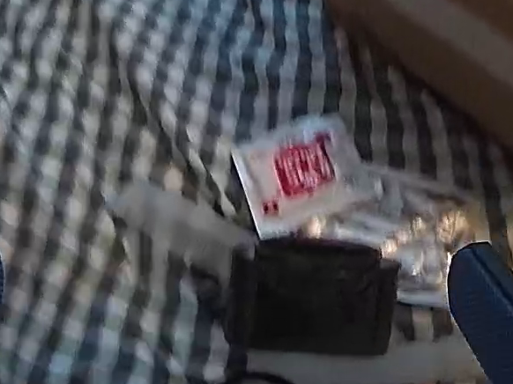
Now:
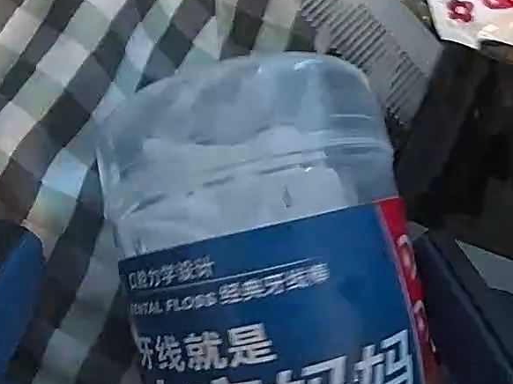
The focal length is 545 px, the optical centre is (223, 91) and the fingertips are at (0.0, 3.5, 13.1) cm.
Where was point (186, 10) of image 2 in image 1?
[109, 263]
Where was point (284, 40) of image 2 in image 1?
[166, 264]
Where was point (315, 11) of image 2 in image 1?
[180, 244]
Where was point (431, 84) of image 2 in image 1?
[232, 277]
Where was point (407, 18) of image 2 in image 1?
[235, 231]
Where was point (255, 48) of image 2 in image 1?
[151, 275]
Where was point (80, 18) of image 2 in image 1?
[49, 292]
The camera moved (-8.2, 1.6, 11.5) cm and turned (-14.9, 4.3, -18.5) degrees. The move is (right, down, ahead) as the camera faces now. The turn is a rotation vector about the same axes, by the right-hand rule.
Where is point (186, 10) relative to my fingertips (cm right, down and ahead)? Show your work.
In image 1: (109, 263)
Lens distortion: too large to triangulate
Estimated depth ≈ 15.0 cm
Right of the camera = (x - centre x) * depth / focal length = (186 - 223) * 15.0 / 545 = -1.0 cm
Down from the camera = (y - centre y) * depth / focal length = (10 - 91) * 15.0 / 545 = -2.2 cm
Offset = (right, down, depth) - fingertips = (-1.0, -2.2, 15.0) - (0.0, 3.5, 13.1) = (-1.0, -5.7, 1.9) cm
Would closing now pinch that exact spot? no
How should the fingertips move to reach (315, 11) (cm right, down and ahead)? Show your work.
In image 1: (180, 244)
Lens distortion: small
Corrected for the turn = (180, 244) rotated by (14.9, -4.3, 18.5) degrees = (118, 74)
Disparity in x = 118 - 315 = -197 px
Pixels from centre = 118 - 223 = -105 px
Depth = (focal length * move right - pixels from centre * move ahead) / disparity = (545 * (-8.2) - (-105) * 11.5) / (-197) = (-4469 - (-1207.5)) / (-197) = -3261.5 / (-197) = 16.6 cm
Right of the camera = (x - centre x) * depth / focal length = (315 - 223) * 16.6 / 545 = 2.8 cm
Down from the camera = (y - centre y) * depth / focal length = (11 - 91) * 16.6 / 545 = -2.4 cm
Offset = (right, down, depth) - fingertips = (2.8, -2.4, 16.6) - (0.0, 3.5, 13.1) = (2.8, -5.9, 3.5) cm
Would closing now pinch that exact spot? no
